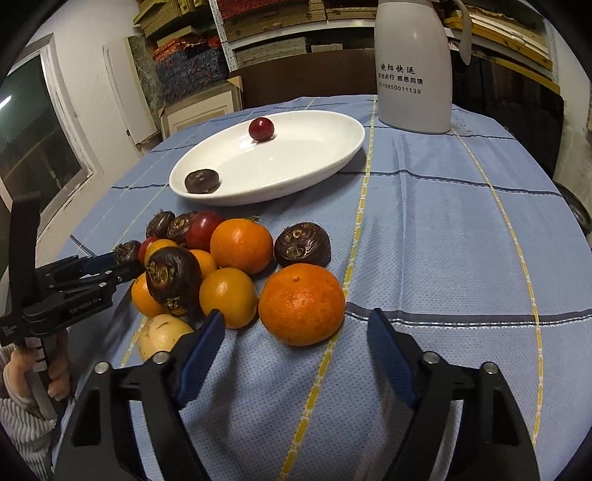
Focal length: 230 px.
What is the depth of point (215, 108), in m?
1.045
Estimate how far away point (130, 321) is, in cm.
15.9
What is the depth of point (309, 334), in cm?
10.5
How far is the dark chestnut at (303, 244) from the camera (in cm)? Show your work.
Physical span ~ 3.9 cm
Edge pixels: (274, 244), (330, 244)
Span in the image = 330 - 274 = 56 px
Distance = focal length * physical span / span in the image = 230 * 3.9 / 56 = 16.0 cm
